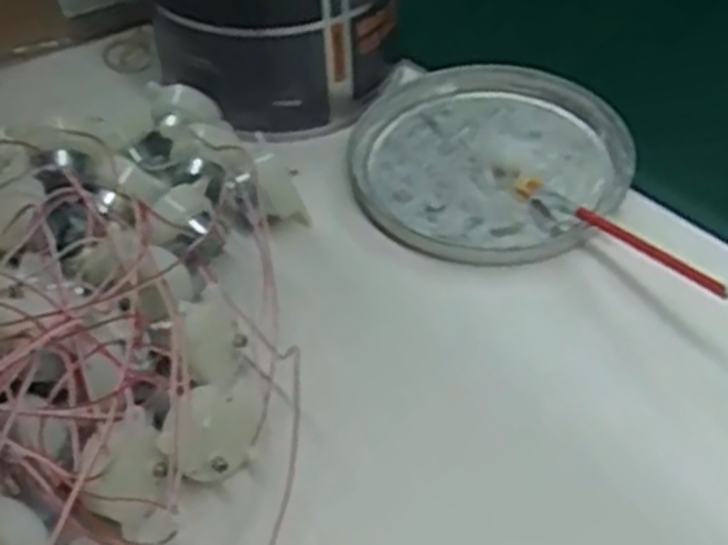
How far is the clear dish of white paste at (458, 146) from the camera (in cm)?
46.7
